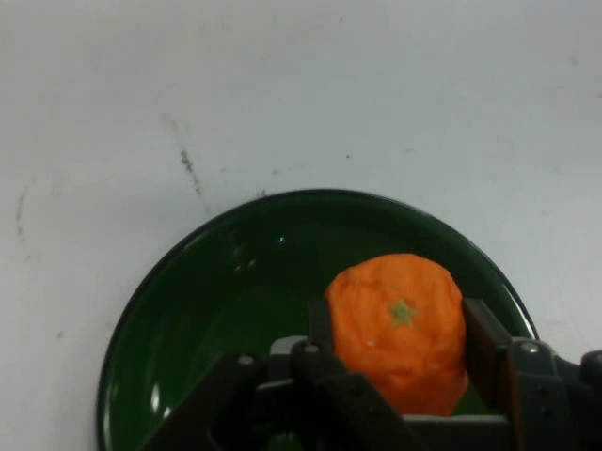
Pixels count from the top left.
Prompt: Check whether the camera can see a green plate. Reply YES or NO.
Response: YES

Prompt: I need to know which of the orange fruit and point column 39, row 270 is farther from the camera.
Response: point column 39, row 270

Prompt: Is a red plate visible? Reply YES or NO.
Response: NO

